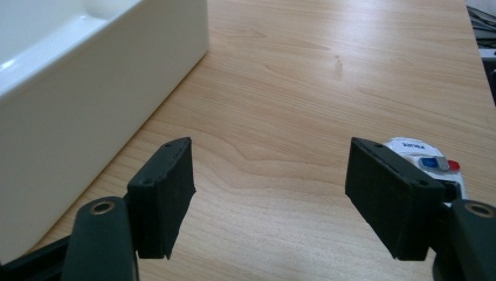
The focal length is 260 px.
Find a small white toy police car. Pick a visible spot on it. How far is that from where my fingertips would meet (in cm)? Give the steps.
Where the fingertips would meet: pixel (267, 155), depth: about 11.2 cm
Small white toy police car: pixel (426, 150), depth: about 17.3 cm
Ahead = object depth - fingertip depth = 17.3 - 11.2 = 6.1 cm
Right of the fingertips: about 11.3 cm
Down from the fingertips: about 0.0 cm
Distance = sqrt(ahead^2 + right^2 + down^2) = sqrt(6.1^2 + 11.3^2 + 0.0^2) = 12.8 cm
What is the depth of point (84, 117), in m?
0.146
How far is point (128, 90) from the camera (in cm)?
17.3
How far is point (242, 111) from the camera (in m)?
0.221
